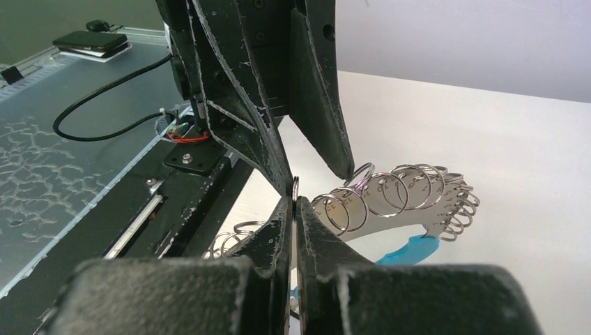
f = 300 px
Operator: Guess how far the spot at (562, 109) is from the lens. [millimetres] A rough figure will do. Leave out the unit.
Robot: 493
Operator: Give me the direct distance from the spot at (398, 72) to the spot at (241, 28). [millimetres] A rough figure will do. Leave out the unit.
Robot: 542
Operator: How much distance separates the camera from the spot at (35, 123)? [millimetres] A rough figure will do. Leave out the unit.
Robot: 481
Operator: Which sits further from the lens, the spot at (241, 28) or the spot at (22, 82)?
Robot: spot at (22, 82)
Operator: camera to the spot at (233, 211) distance pls
[millimetres] A rough figure will do. Leave out the unit.
Robot: 358
Operator: How far off is the spot at (447, 13) from whoever took this picture? [millimetres] A rough figure will do. Leave out the unit.
Robot: 526
